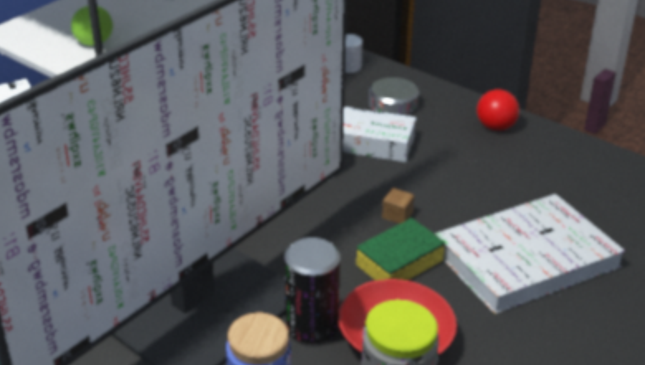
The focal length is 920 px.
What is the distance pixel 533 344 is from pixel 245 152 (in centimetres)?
42.3

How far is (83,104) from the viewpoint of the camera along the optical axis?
35.15 inches

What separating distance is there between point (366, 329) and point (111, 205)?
1.000 ft

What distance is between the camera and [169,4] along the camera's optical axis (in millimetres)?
1410

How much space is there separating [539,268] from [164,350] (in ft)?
1.628

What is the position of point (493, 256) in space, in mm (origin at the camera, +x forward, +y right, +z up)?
(1262, 225, -97)

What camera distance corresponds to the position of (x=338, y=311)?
1163 millimetres

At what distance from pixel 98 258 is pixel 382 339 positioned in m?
0.317

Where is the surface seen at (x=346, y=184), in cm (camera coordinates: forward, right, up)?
(143.7, 3.6, -0.2)

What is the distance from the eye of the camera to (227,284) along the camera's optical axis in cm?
123.5

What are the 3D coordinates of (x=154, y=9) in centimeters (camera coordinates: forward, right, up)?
(139.6, -25.9, 26.8)

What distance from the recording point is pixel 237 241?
1202mm

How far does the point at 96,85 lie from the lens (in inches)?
35.28

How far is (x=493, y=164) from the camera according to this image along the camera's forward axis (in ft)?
4.871

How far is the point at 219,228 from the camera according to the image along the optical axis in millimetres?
1158

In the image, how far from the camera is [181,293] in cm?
117.1
